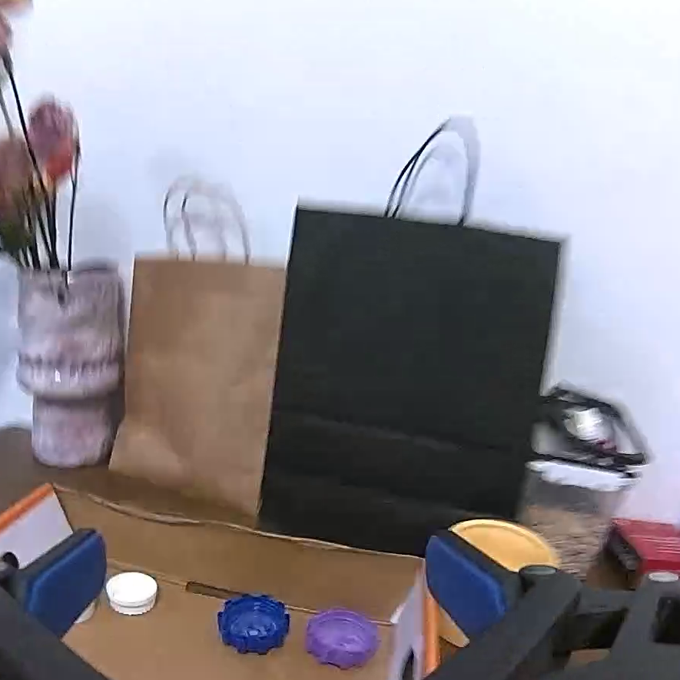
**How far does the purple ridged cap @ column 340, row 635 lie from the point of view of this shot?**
About 39.4 centimetres from the camera.

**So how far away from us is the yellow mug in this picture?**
That's 44.7 centimetres.

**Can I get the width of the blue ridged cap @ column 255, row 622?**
Best guess: 5.3 centimetres.

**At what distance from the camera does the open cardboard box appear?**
Around 44.9 centimetres.

